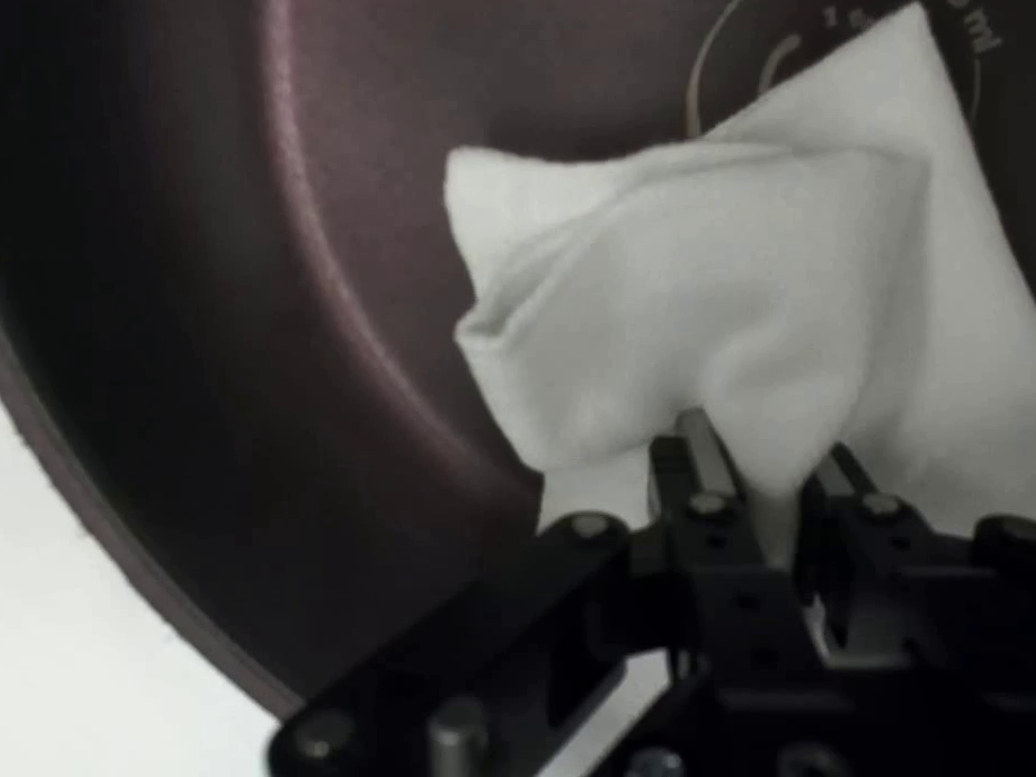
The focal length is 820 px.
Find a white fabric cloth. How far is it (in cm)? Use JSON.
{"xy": [760, 275], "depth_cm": 14.7}
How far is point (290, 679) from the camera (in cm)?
15.7
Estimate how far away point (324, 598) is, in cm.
17.0
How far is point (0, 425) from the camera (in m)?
0.207
